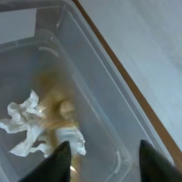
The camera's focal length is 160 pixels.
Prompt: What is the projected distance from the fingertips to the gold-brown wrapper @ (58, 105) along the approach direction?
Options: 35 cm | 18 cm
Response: 18 cm

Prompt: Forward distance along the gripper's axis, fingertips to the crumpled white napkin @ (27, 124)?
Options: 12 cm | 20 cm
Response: 12 cm

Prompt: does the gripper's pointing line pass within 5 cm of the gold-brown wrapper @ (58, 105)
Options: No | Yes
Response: No

